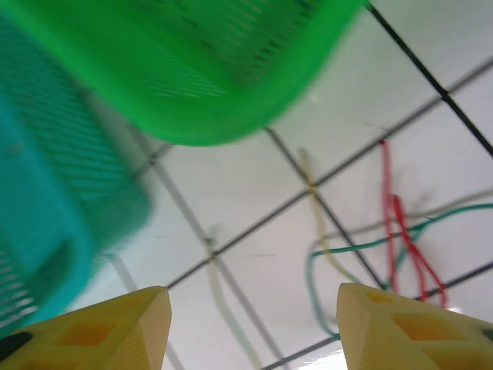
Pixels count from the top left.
Q: If you kept only the pixel columns with index above width / 2, would the part of the teal basket at 71,198 still be visible?
A: no
Q: To drag the teal basket at 71,198 toward the centre of the photo, which way should it be pulled, right or left?
A: right
